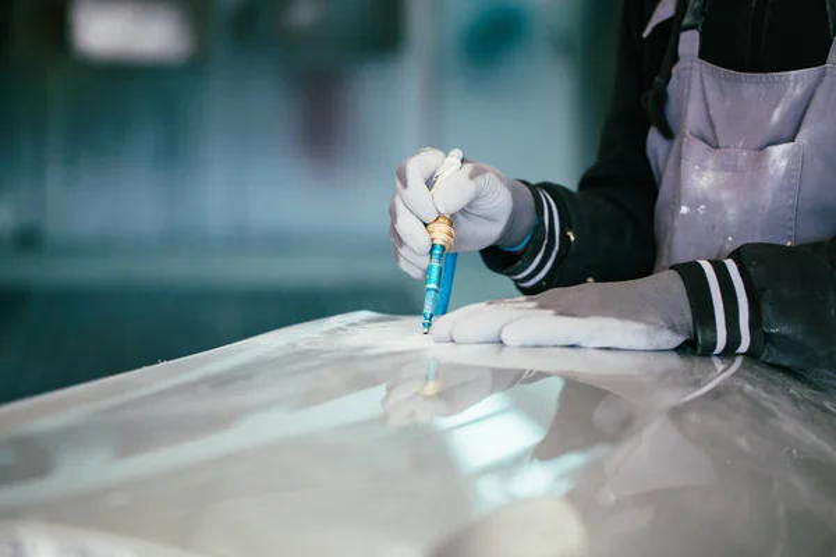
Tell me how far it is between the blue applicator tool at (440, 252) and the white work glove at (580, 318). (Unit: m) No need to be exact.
0.14 m.

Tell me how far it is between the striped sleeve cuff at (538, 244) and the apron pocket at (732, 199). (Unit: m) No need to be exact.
0.17 m.

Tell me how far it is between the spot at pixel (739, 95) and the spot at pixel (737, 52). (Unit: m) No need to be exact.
0.04 m.

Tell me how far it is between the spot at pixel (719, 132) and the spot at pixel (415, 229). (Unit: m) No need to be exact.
0.26 m.

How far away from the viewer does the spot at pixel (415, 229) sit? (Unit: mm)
930 mm.

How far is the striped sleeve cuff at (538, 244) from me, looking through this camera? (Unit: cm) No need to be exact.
104 cm.

